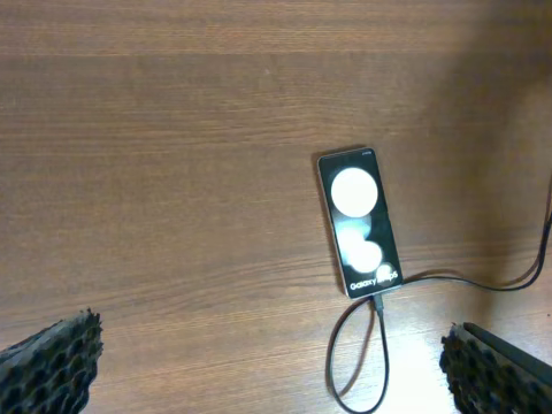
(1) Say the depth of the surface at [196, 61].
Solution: about 41 cm
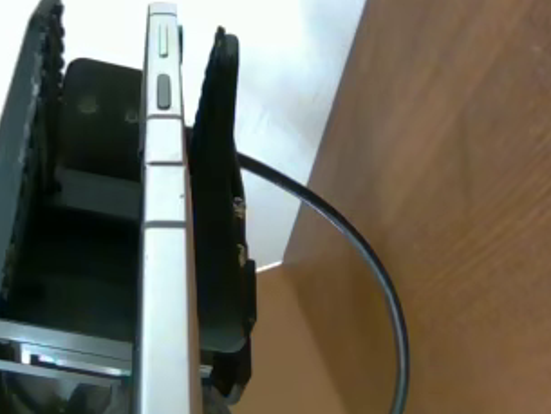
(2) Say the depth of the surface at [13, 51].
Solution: about 43 cm
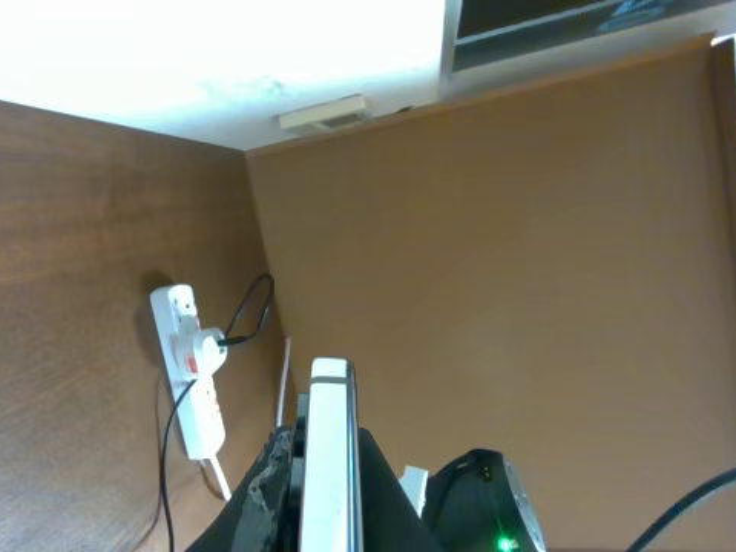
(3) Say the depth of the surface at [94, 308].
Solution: about 46 cm
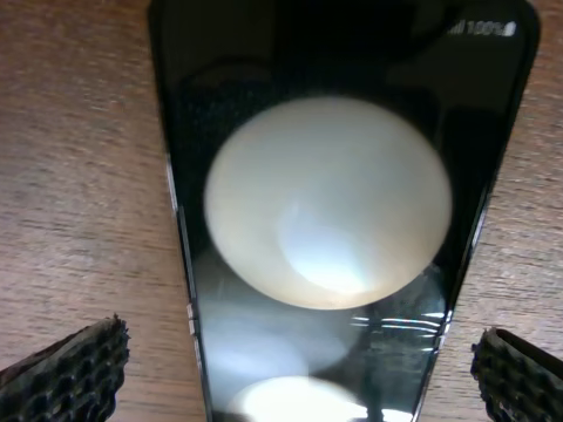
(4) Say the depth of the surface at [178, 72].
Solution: about 8 cm
